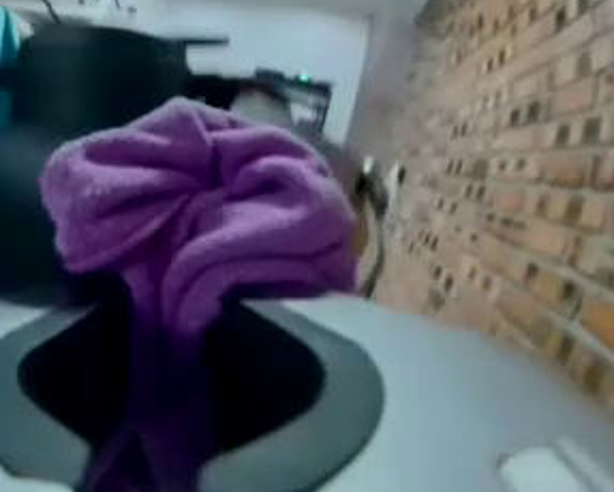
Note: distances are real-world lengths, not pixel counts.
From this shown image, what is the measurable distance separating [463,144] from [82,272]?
1119 millimetres

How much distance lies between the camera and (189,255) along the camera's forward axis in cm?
9.0

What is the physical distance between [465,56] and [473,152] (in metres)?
0.399

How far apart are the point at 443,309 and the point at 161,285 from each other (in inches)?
36.24

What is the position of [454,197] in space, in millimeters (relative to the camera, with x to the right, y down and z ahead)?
(441, -118, 1014)

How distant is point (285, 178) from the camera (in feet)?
0.330

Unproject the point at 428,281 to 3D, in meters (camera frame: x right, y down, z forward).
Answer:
(0.362, 0.114, 1.063)

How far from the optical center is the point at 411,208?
4.626 feet

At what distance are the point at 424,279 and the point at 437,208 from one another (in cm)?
22.8

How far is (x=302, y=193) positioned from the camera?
0.102 meters

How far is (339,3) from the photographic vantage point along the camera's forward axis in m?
1.760

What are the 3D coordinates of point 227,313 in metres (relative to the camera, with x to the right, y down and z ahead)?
(-0.021, 0.020, 0.095)

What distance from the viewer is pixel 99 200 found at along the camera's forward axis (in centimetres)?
7.9

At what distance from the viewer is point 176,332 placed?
3.83 inches

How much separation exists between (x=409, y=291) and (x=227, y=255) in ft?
3.824

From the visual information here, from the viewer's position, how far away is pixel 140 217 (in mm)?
87

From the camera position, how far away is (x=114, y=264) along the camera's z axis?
0.281 feet

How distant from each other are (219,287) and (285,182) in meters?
0.037
